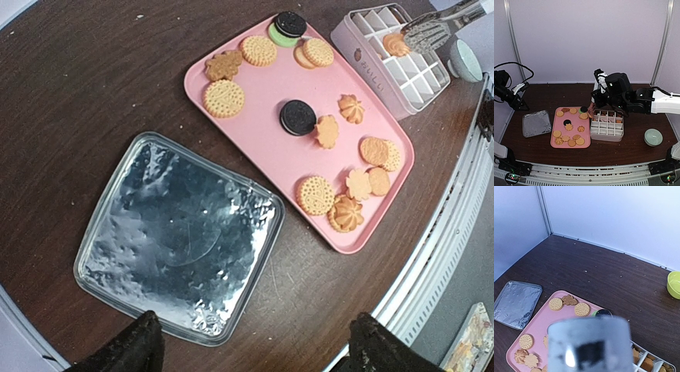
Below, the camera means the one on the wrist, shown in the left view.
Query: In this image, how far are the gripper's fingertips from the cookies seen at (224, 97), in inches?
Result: 9.9in
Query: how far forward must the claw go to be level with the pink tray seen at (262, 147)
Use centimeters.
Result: 23.1cm
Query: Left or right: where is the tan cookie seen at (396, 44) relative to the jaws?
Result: Right
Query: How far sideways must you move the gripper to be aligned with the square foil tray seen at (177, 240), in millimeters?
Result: Left: 82mm
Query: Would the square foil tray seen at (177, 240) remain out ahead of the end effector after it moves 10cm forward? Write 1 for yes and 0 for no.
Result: 1
